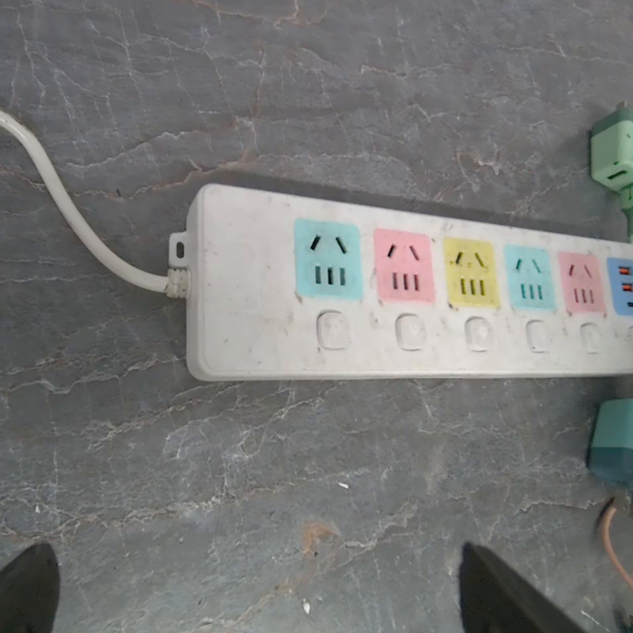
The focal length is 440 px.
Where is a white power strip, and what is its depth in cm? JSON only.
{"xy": [330, 289], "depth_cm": 19.7}
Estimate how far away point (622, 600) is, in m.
0.262
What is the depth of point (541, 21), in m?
0.340
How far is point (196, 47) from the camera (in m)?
0.232
